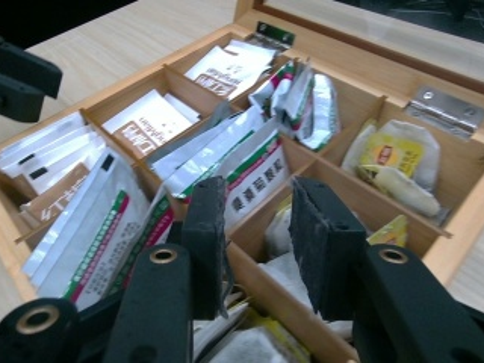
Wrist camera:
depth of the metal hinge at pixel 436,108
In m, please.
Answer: Close to 0.196 m.
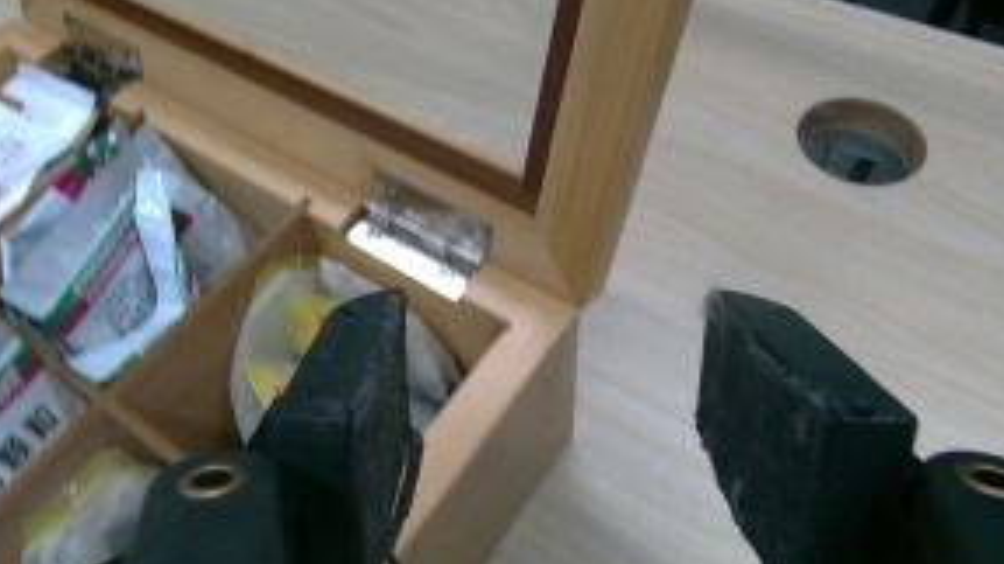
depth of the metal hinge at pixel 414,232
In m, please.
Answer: Close to 0.197 m.
